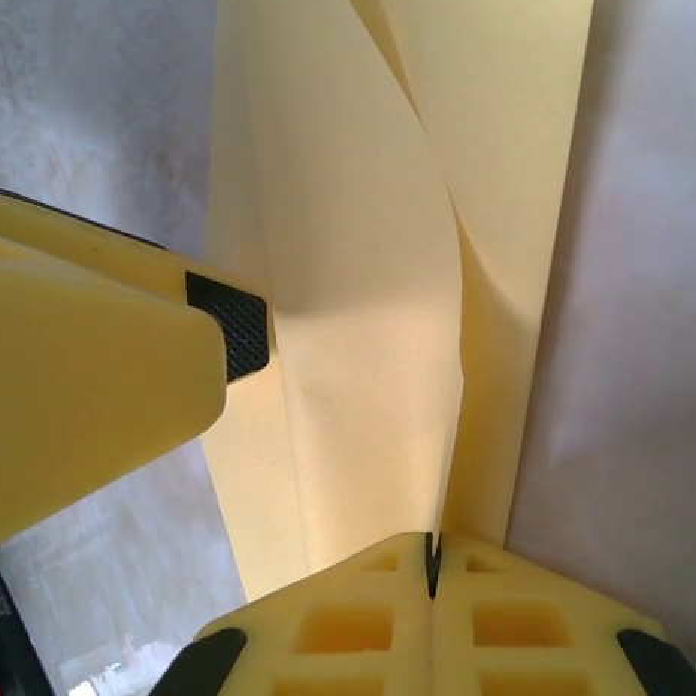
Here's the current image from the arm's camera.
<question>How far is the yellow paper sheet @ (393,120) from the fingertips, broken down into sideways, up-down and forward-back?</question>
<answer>Left 0.3 inches, then up 2.5 inches, then forward 1.1 inches</answer>
